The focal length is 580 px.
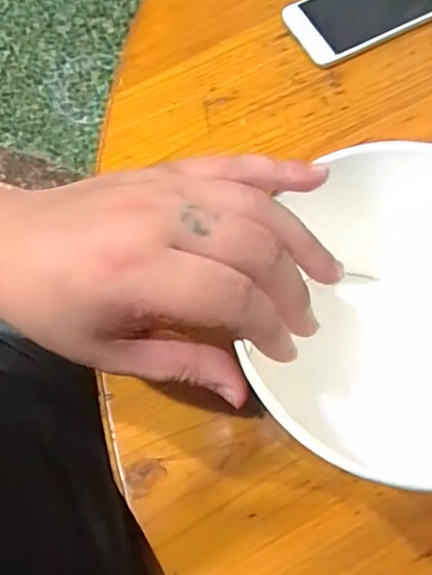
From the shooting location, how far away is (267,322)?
0.23 meters

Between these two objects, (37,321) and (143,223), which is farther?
(37,321)

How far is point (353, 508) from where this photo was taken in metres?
0.35

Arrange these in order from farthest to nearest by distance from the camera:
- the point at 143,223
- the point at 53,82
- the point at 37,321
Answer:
the point at 53,82
the point at 37,321
the point at 143,223

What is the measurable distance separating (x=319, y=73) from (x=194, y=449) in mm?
305

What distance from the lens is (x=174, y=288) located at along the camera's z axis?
22.1 centimetres

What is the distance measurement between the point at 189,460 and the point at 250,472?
0.04 m

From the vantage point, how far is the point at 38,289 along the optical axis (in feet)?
0.82

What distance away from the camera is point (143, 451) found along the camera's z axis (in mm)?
361

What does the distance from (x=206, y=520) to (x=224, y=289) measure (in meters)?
0.19

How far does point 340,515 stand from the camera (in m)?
0.35

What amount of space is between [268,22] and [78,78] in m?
1.01

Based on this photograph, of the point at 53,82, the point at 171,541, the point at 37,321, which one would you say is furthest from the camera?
the point at 53,82

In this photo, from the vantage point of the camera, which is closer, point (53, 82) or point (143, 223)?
point (143, 223)

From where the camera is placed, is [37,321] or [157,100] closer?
[37,321]

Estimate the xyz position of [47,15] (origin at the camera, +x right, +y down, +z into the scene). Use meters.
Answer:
(-0.417, -0.670, 1.451)

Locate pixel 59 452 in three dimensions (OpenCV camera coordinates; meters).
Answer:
(-0.097, 0.103, 0.354)

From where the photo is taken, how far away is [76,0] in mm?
1494

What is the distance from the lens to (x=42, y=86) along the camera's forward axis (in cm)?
138.4

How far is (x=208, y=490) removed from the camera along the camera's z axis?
0.35 metres

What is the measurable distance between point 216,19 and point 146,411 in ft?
1.04

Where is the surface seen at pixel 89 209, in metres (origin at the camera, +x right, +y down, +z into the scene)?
(-0.053, -0.032, 0.240)

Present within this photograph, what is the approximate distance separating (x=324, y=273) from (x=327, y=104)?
0.786 feet
